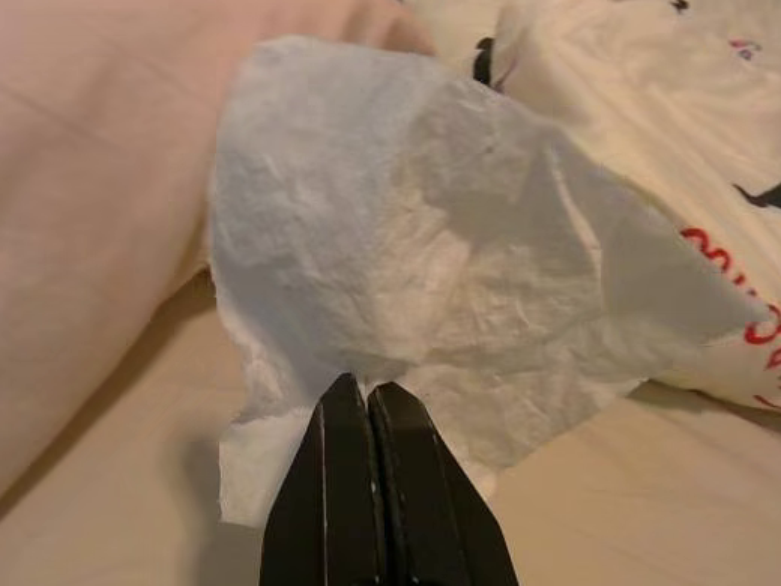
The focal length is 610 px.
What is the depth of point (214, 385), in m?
0.239
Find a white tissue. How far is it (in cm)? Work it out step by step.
Pixel: (413, 235)
Endpoints: (217, 283), (708, 263)
Size in pixels = sqrt((708 - 217)^2 + (283 - 263)^2) = 491 px
Real size: about 8.9 cm
Depth = focal length * real size / size in pixels = 610 * 8.9 / 491 = 11.1 cm
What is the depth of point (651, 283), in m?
0.105
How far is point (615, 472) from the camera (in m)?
0.268
